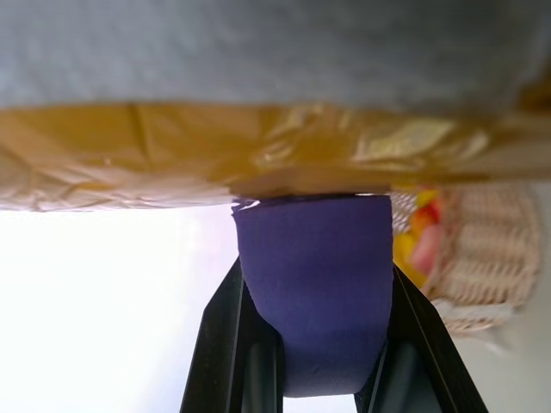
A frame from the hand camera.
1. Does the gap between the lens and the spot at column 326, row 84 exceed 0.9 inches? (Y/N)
Y
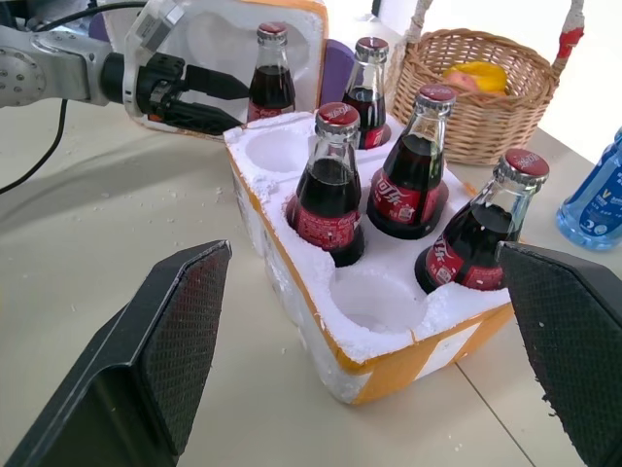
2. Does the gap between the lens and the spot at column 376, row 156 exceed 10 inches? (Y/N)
Y
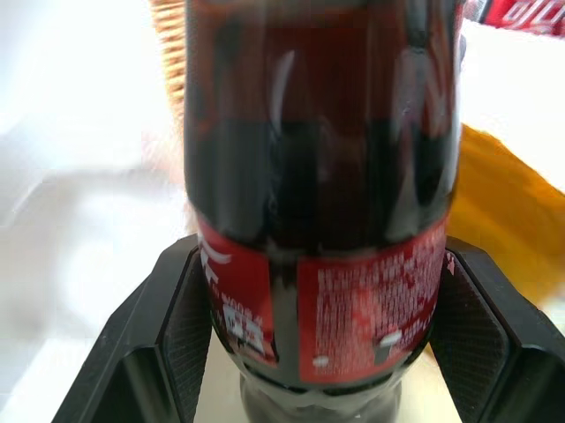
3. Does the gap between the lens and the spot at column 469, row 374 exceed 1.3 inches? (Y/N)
Y
